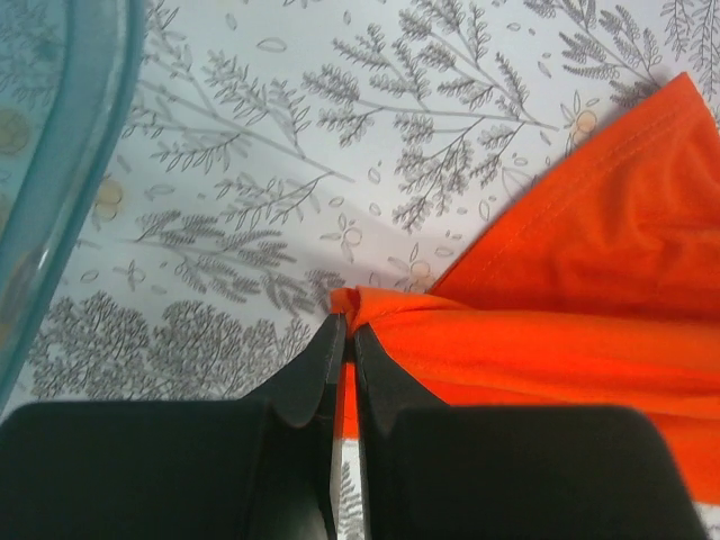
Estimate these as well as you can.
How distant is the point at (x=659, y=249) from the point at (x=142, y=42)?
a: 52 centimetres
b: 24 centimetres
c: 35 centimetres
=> b: 24 centimetres
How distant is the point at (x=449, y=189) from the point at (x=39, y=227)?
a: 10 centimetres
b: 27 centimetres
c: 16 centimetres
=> c: 16 centimetres
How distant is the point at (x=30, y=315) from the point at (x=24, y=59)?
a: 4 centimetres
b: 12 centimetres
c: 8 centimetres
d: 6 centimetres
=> b: 12 centimetres
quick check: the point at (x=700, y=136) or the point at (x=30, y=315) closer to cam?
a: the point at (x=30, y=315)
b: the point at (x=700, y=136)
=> a: the point at (x=30, y=315)
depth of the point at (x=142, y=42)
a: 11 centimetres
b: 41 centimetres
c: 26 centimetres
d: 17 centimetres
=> a: 11 centimetres
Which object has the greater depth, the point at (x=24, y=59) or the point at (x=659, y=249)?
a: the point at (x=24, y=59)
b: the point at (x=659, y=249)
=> b: the point at (x=659, y=249)
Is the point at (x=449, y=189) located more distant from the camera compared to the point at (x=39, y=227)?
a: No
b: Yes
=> b: Yes
